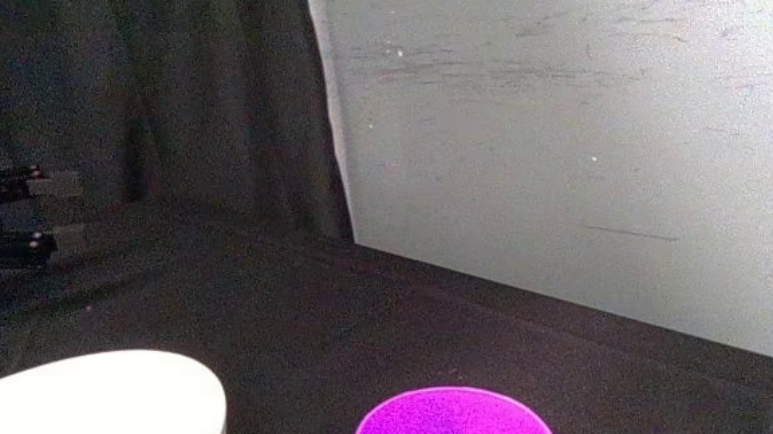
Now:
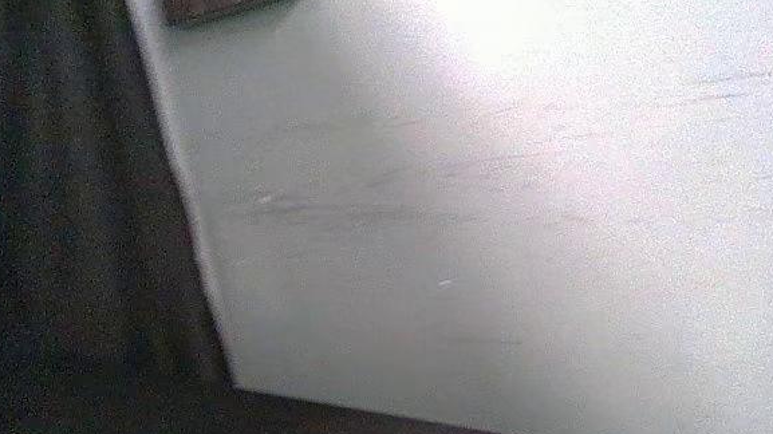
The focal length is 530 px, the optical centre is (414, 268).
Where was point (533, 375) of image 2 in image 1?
[687, 277]
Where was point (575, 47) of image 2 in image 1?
out of view
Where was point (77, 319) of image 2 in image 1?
[212, 169]
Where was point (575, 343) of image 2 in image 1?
[750, 243]
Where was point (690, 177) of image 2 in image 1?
out of view
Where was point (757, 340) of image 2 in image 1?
out of view
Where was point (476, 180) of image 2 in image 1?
[654, 26]
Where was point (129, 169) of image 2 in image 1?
[264, 15]
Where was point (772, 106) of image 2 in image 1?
out of view
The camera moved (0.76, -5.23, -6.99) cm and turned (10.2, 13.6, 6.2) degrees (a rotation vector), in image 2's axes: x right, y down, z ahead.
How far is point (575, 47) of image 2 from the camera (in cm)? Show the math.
Match in image 1: out of view, so can't triangulate
Depth: about 61.4 cm
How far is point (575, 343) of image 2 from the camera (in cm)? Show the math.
Match in image 1: (750, 243)
Lens distortion: small
Without the rotation = (750, 243) rotated by (-10.2, -13.6, -6.2) degrees = (595, 309)
Parallax in y = 309 - 343 = -34 px
Pixels from centre = 309 - 268 = 41 px
Depth = (focal length * move down - pixels from centre * move ahead) / parallax = (530 * (-5.23) - 41 * (-6.99)) / (-34) = (-2771.9 - (-286.59)) / (-34) = -2485.31 / (-34) = 73.1 cm
